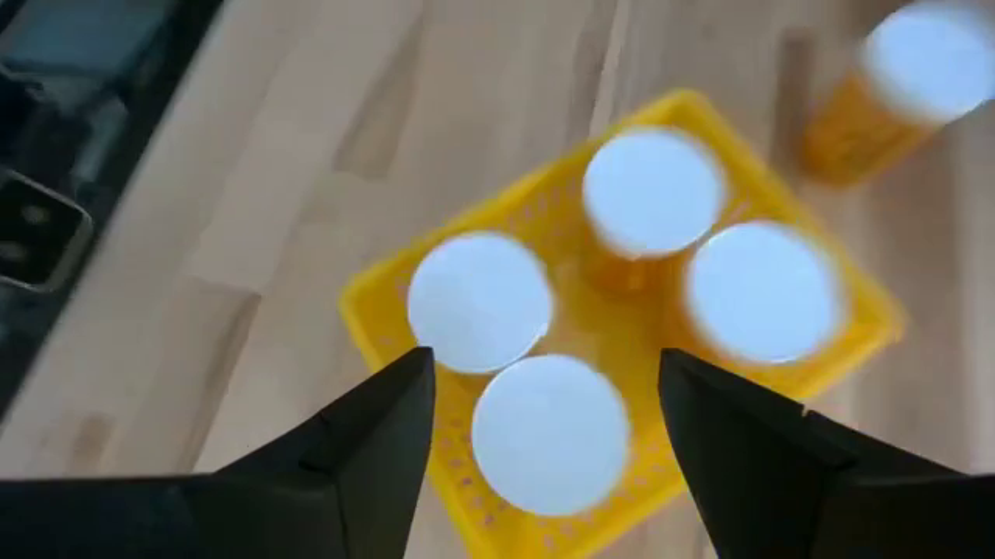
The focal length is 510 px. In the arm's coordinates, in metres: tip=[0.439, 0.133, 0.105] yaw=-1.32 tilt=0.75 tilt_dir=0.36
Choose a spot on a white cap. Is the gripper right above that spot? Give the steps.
White cap: at (551, 418)
Going straight down, the gripper lands at: (558, 395)
Error right in the image ~ -0.001 m
Error up in the image ~ -0.006 m
Image right, in the arm's axes = (cos(yaw), sin(yaw)) = (cos(-1.32), sin(-1.32)) = (0.248, -0.969)
Image up, in the arm's axes = (-sin(yaw), cos(yaw)) = (0.969, 0.248)
Move = error right * image right + error up * image up = -0.001 * (0.248, -0.969) + (-0.006) * (0.969, 0.248) = (-0.006, -0.001) m
New position = tip + move = (0.439, 0.133) + (-0.006, -0.001) = (0.433, 0.132) m
Length of the move = sqrt((-0.006)**2 + (-0.001)**2) = 0.006 m
Lined up (within 0.02 m)? 0.006 < 0.02, so yes
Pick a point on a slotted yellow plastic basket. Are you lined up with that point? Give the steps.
Slotted yellow plastic basket: at (613, 331)
Going straight down, the gripper lands at: (558, 395)
Error right in the image ~ 0.024 m
Error up in the image ~ 0.037 m
Image right, in the arm's axes = (cos(yaw), sin(yaw)) = (cos(-1.32), sin(-1.32)) = (0.248, -0.969)
Image up, in the arm's axes = (-sin(yaw), cos(yaw)) = (0.969, 0.248)
Move = error right * image right + error up * image up = 0.024 * (0.248, -0.969) + 0.037 * (0.969, 0.248) = (0.042, -0.014) m
New position = tip + move = (0.439, 0.133) + (0.042, -0.014) = (0.481, 0.119) m
Length of the move = sqrt(0.042**2 + (-0.014)**2) = 0.044 m
Lined up (within 0.02 m)? 0.044 >= 0.02, so no
